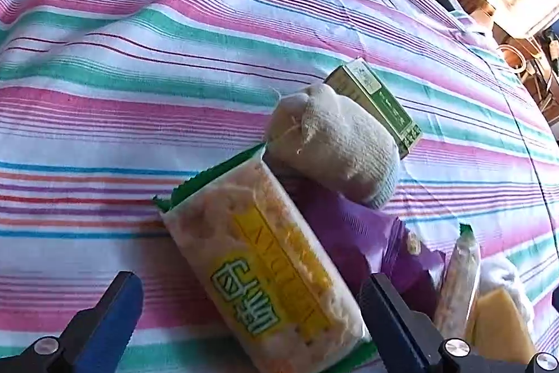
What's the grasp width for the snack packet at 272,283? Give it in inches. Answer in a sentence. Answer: The snack packet at 272,283 is roughly 2.0 in across.
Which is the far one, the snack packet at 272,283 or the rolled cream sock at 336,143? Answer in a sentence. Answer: Checking the snack packet at 272,283 against the rolled cream sock at 336,143, the farther from the camera turns out to be the rolled cream sock.
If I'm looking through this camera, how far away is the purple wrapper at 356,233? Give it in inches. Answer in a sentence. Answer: The camera sees the purple wrapper at 356,233 at a depth of 6.0 in.
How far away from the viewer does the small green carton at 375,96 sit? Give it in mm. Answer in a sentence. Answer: The distance between the lens and the small green carton at 375,96 is 206 mm.
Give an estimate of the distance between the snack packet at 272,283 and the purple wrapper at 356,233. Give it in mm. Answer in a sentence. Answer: Going straight from the snack packet at 272,283 to the purple wrapper at 356,233 covers 48 mm.
